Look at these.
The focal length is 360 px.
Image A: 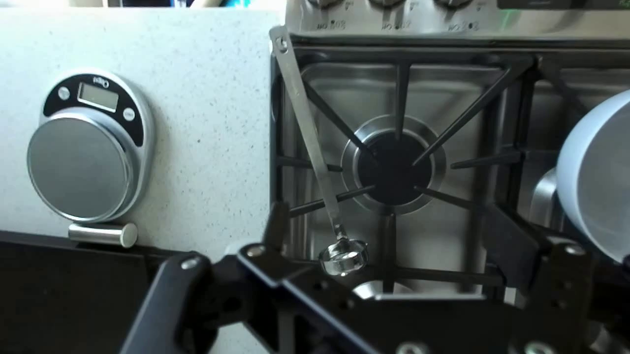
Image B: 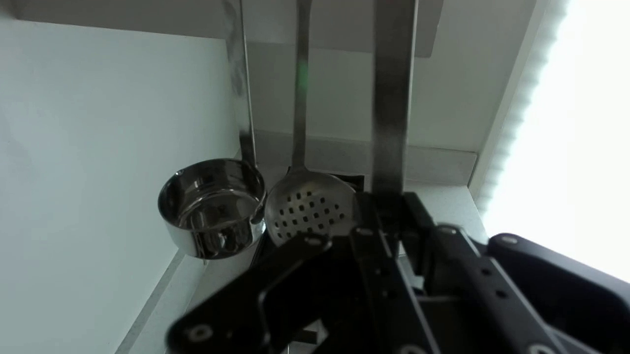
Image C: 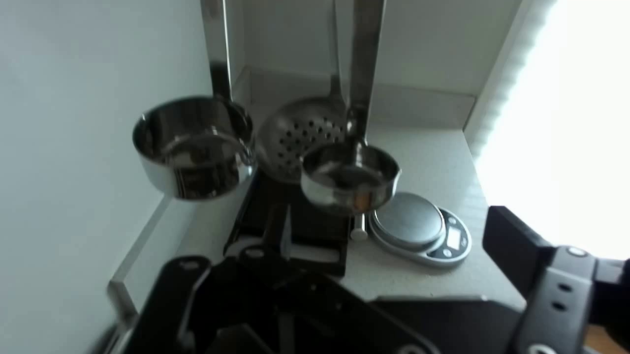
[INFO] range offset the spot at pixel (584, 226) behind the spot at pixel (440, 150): 0.35 meters
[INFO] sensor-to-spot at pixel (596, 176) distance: 1.17 meters
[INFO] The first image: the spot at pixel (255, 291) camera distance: 0.11 meters
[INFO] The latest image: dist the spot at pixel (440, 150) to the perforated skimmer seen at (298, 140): 0.78 meters
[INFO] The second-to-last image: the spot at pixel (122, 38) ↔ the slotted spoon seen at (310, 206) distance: 0.33 meters
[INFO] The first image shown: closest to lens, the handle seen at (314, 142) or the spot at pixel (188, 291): the spot at pixel (188, 291)
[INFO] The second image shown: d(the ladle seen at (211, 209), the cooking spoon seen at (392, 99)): 0.18 meters
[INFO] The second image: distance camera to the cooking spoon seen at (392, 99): 0.13 meters
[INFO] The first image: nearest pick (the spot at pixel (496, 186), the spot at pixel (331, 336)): the spot at pixel (331, 336)
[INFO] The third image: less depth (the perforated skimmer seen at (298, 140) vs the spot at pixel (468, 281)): the perforated skimmer seen at (298, 140)
